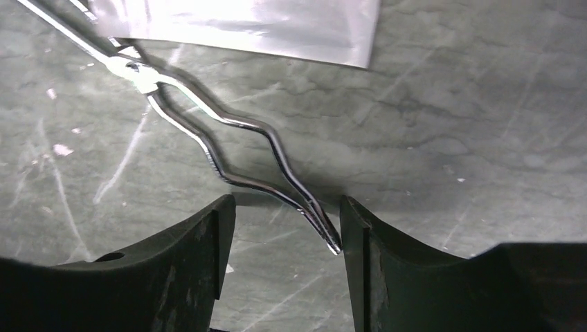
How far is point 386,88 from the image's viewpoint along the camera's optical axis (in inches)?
4.63

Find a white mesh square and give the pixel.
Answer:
[236, 28]

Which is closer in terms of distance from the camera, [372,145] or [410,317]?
[410,317]

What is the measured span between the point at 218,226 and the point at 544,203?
15.5cm

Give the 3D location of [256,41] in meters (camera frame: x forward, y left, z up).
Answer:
(0.108, 0.015, 0.044)

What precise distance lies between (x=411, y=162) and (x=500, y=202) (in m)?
0.053

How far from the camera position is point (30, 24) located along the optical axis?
0.364 feet

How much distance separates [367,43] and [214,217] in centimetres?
8.8

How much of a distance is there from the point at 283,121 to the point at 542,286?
106 millimetres

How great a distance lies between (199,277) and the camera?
97mm

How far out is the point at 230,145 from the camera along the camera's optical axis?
13.6 centimetres

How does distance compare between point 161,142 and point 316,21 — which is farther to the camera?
point 161,142

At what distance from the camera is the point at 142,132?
0.134 meters

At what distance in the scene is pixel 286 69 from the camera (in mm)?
116

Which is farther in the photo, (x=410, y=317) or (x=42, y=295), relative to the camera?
(x=410, y=317)

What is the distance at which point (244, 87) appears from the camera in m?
0.120

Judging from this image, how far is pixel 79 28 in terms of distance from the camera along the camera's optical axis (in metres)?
0.111

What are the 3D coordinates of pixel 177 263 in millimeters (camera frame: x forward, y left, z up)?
(80, 33, -26)
